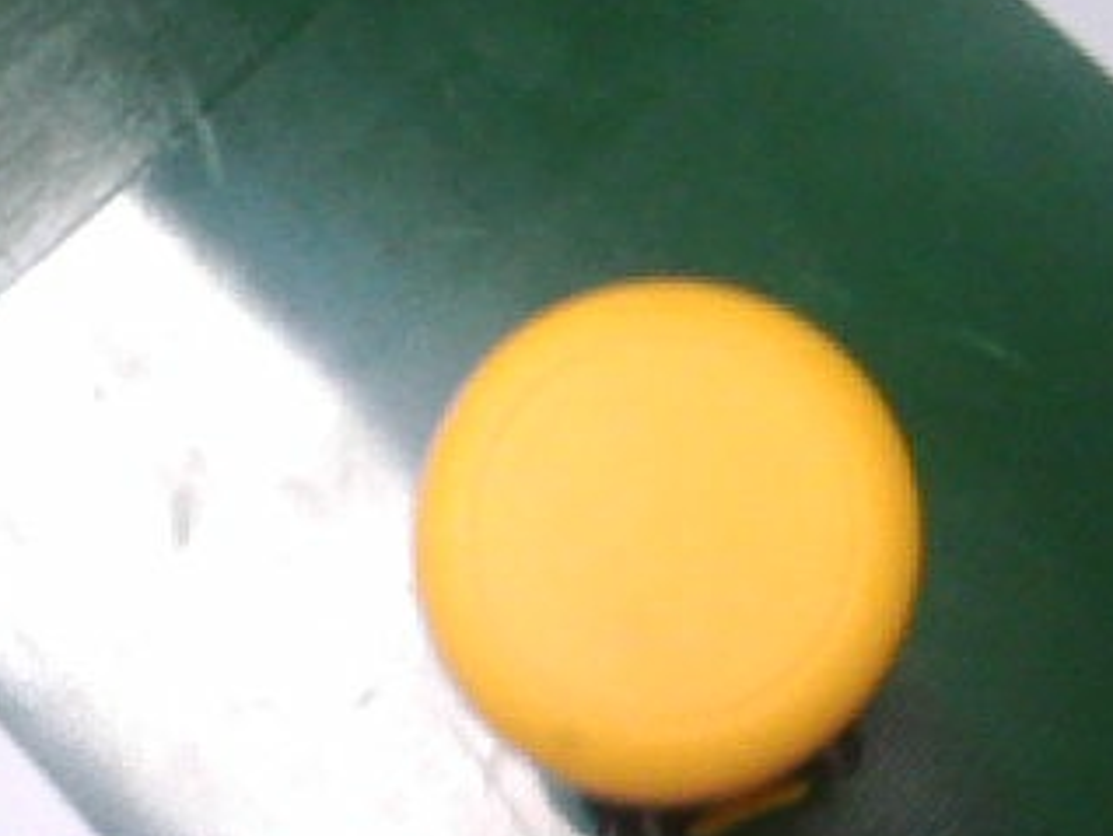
Planning a pinch grasp on the yellow button: how wide is it, in cm? Answer: 3.7 cm
